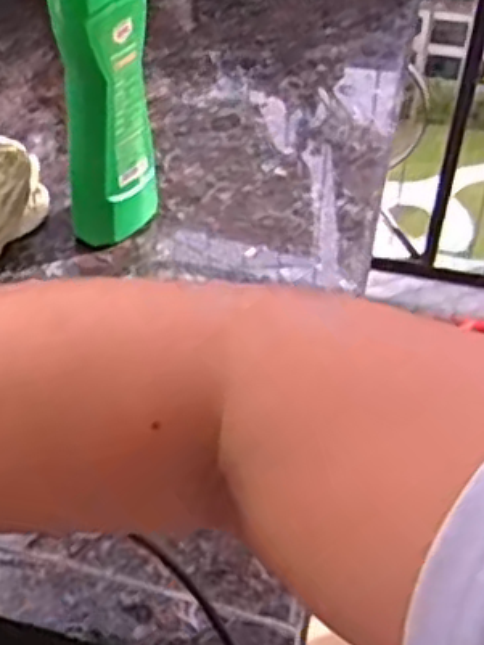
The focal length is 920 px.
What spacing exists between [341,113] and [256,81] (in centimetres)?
8.4

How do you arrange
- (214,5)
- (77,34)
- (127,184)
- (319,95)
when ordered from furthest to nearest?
(214,5)
(319,95)
(127,184)
(77,34)

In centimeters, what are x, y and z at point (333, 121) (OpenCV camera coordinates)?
(7.1, -15.6, 70.7)

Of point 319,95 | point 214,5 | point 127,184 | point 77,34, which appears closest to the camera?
point 77,34

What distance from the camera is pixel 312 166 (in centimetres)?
66.5

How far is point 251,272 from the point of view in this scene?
59.4 cm

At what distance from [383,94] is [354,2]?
5.86 inches

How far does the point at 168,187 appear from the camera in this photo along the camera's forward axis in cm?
65.1

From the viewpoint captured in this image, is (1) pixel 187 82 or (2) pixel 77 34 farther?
(1) pixel 187 82

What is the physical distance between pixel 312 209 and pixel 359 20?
0.28 metres

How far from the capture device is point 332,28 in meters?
0.81

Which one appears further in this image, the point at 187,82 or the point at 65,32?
the point at 187,82

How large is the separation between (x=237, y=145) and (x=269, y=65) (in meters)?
0.13

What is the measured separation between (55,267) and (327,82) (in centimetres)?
29.9

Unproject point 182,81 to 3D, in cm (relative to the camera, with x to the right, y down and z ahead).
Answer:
(-4.9, -20.1, 74.9)

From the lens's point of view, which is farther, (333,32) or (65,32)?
(333,32)

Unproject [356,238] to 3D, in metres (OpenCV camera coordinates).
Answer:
(0.076, -0.056, 0.616)

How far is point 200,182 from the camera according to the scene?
0.65 m

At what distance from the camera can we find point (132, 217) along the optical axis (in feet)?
1.99

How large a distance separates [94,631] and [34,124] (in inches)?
16.15

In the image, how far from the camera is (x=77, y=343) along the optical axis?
0.23 metres

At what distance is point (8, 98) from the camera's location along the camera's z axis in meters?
0.72

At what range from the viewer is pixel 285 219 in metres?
0.63
